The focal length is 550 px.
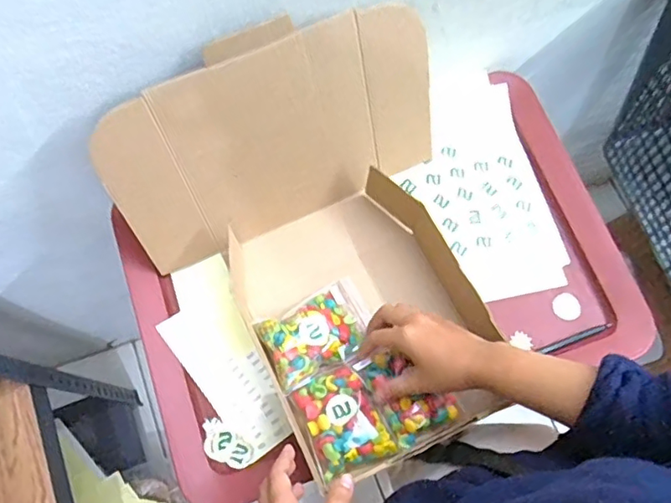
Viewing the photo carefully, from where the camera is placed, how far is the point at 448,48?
2.002ft

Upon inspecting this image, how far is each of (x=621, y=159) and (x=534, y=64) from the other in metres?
0.191

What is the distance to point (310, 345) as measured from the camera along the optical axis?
551 millimetres

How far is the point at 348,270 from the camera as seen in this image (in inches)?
24.48

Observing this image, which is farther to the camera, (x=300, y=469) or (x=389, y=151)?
(x=389, y=151)

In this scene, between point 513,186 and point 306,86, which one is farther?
point 513,186

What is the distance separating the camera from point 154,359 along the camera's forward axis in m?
0.571

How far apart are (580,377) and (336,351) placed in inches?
9.21

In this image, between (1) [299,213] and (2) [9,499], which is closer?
(1) [299,213]

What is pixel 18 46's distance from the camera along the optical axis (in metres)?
0.409

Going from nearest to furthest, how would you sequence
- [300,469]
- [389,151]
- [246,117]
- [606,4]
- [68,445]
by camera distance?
[300,469] → [246,117] → [389,151] → [606,4] → [68,445]

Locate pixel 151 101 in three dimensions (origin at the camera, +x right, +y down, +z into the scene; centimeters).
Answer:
(-16.0, -13.0, 47.9)

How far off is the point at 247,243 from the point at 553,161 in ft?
1.219

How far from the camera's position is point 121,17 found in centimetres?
42.6

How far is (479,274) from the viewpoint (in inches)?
24.58

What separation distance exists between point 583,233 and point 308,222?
31.6cm

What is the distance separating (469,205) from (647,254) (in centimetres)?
38.3

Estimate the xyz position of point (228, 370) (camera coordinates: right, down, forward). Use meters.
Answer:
(-0.115, 0.127, 0.581)

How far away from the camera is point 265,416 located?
568 mm

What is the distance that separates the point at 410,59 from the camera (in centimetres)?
56.3

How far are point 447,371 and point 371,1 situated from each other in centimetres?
33.4

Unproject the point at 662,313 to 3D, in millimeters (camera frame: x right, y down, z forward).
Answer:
(505, 96, 853)

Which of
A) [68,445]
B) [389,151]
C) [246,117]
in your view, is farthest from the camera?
[68,445]
